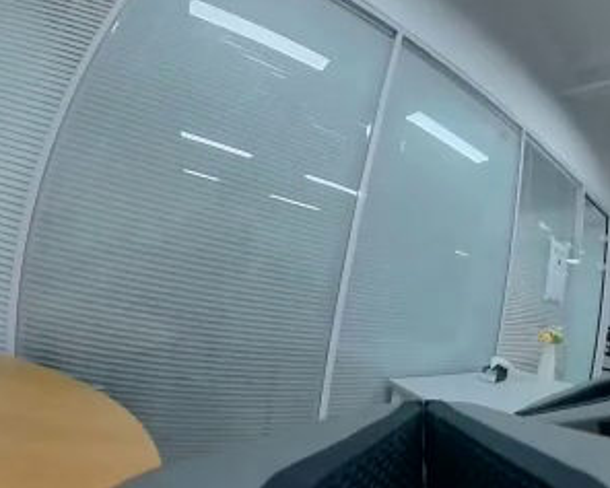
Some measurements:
### I'd like to know which is nearer the camera: the surface at (392, 106) or the surface at (229, 97). Use a full sentence.
Between the surface at (229, 97) and the surface at (392, 106), the nearer to the camera turns out to be the surface at (229, 97).

### At what distance from the camera does the surface at (388, 274) appear? Round it. Tell me briefly.
The surface at (388, 274) is at a depth of 1.3 metres.

### What's the camera depth reading for the surface at (334, 112)? Round it. Tell me briefly.
The surface at (334, 112) sits 1.2 metres from the camera.

